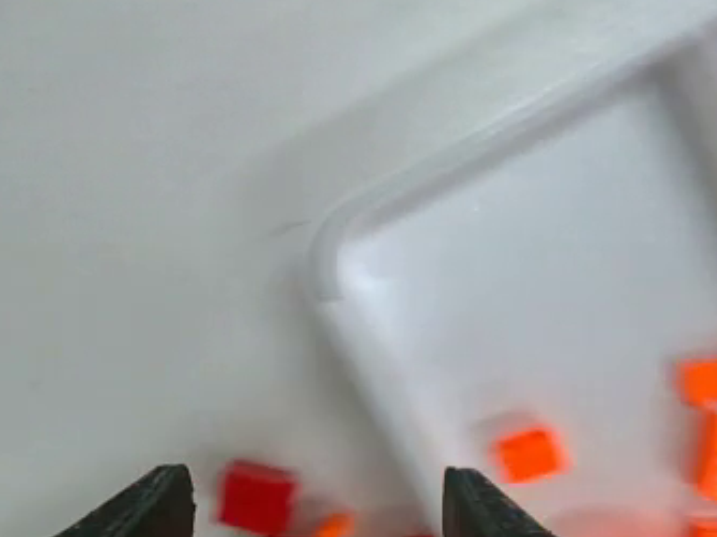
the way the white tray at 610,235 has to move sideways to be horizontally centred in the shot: left.
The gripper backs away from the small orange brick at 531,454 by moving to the left.
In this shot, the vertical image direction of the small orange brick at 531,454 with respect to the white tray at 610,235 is down.
